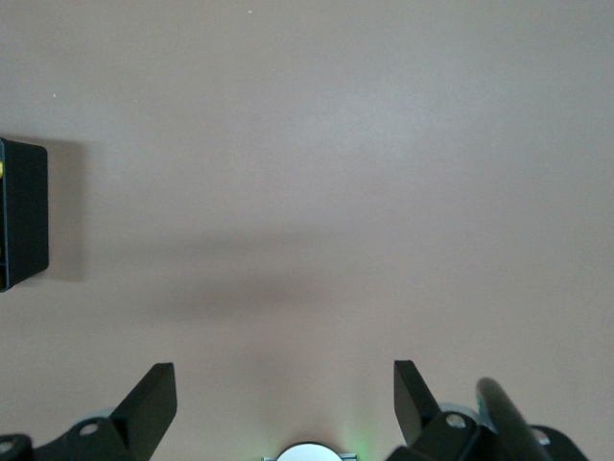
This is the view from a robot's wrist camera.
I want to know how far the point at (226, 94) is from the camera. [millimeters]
622mm
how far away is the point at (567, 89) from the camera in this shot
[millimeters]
604mm
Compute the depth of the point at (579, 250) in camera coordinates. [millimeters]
647mm
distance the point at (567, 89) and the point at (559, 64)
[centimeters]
4.2cm
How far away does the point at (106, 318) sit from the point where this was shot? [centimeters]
69.7cm
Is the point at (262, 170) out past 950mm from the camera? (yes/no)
no
